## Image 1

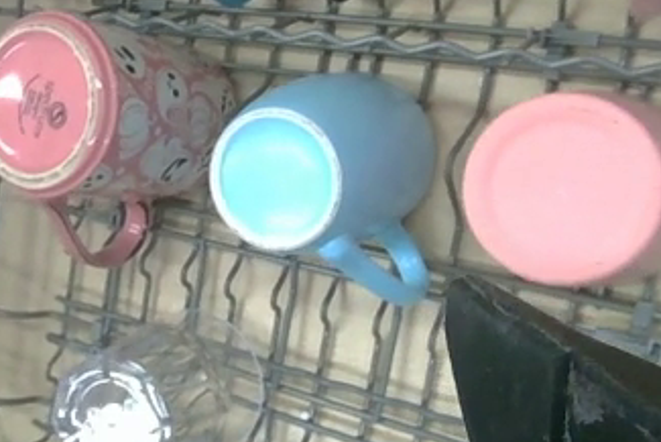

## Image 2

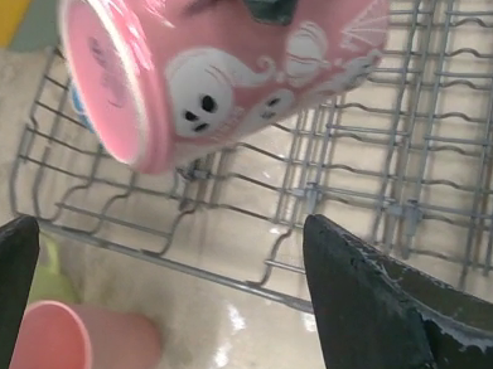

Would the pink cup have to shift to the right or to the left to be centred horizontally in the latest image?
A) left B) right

B

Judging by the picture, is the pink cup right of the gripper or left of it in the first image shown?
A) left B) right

A

